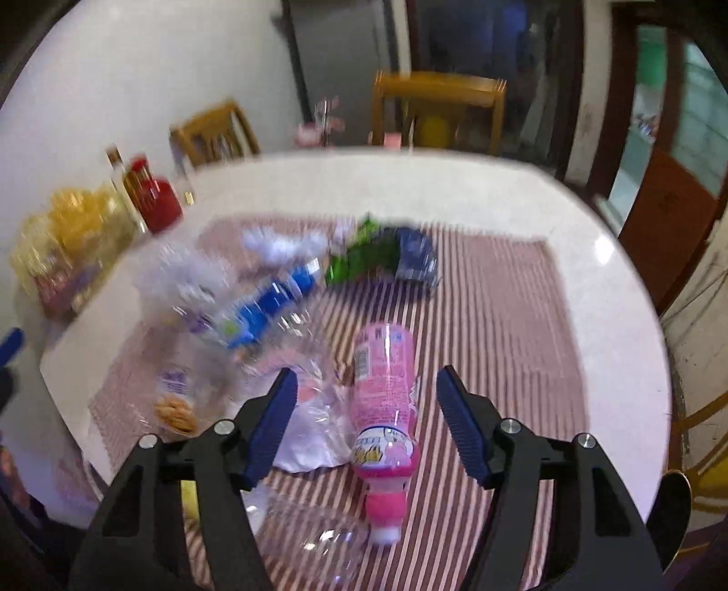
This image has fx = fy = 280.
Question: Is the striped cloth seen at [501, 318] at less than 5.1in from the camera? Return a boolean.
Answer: False

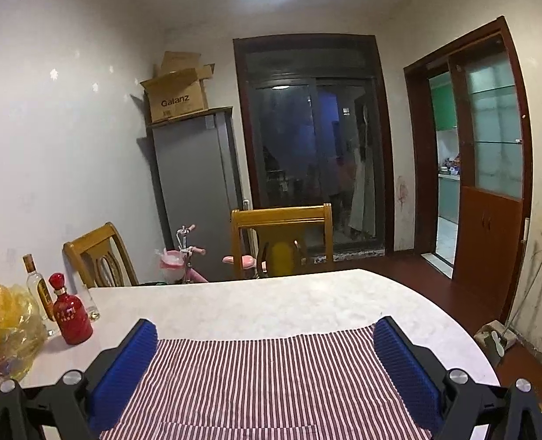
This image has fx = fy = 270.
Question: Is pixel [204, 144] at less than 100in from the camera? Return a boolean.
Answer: True

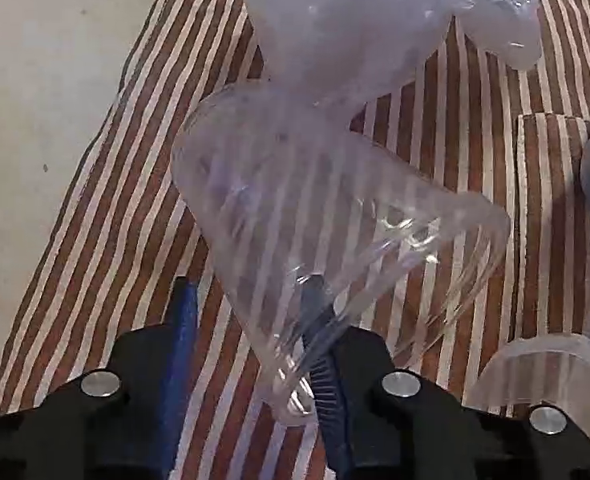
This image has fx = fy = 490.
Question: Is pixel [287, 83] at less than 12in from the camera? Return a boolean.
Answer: True

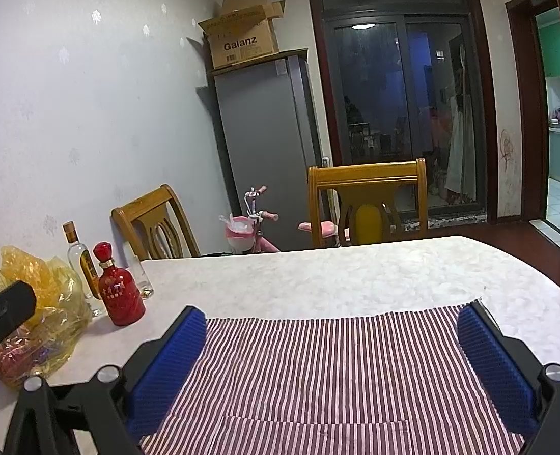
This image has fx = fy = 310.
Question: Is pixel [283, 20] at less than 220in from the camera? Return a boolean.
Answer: True

